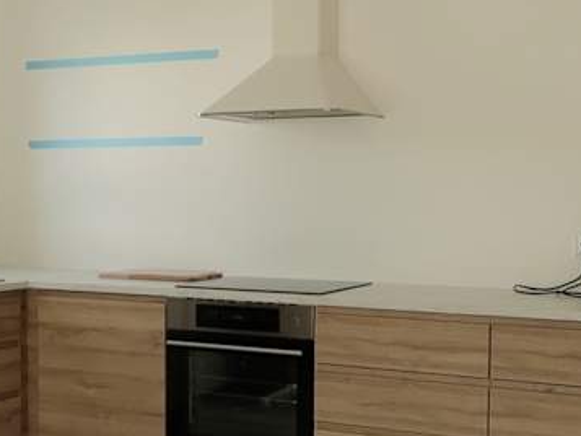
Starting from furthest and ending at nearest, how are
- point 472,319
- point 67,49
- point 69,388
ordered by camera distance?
1. point 67,49
2. point 69,388
3. point 472,319

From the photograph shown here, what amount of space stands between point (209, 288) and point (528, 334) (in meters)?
1.15

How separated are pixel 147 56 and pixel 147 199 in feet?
2.02

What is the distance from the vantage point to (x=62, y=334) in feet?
13.0

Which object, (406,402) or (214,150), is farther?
(214,150)

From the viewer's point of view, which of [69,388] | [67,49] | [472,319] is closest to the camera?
[472,319]

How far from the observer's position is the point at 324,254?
13.8 ft

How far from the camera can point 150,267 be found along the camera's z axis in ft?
14.8

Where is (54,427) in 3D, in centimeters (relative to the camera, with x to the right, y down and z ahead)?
(-91, 81, 398)

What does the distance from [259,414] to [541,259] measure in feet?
3.77

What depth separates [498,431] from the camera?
327 cm

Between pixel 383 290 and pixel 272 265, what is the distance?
2.10 feet

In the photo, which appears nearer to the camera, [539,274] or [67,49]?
[539,274]

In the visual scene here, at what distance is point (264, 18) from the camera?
169 inches

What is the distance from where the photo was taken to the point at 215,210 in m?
4.41

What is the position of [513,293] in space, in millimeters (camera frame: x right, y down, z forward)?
(769, 264, 3745)

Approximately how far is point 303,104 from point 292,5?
1.49 feet

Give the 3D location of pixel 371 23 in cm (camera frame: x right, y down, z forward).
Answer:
(31, -74, 410)

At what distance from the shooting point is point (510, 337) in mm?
3257

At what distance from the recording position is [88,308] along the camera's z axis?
391 cm

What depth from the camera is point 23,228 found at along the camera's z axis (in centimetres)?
483

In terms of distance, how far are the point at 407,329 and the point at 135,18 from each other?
6.45ft

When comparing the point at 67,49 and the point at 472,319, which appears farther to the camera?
the point at 67,49
